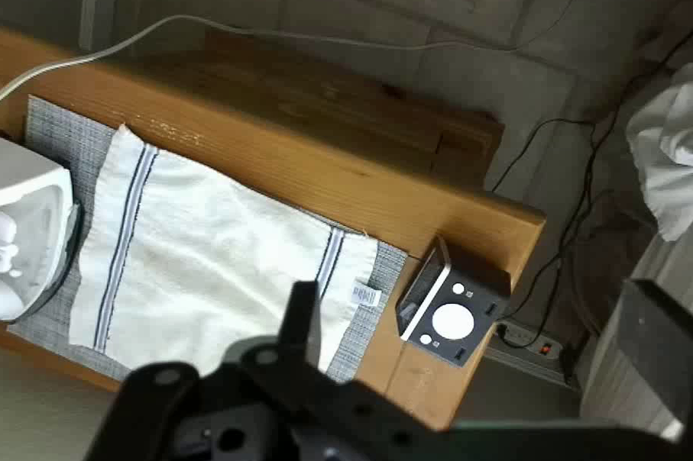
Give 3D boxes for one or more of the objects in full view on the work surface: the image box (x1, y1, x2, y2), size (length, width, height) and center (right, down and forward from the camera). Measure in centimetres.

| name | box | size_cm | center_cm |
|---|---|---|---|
| black alarm clock | [396, 236, 510, 366] | [10.2, 8.5, 6.9] | [10.6, 6.6, 57.0] |

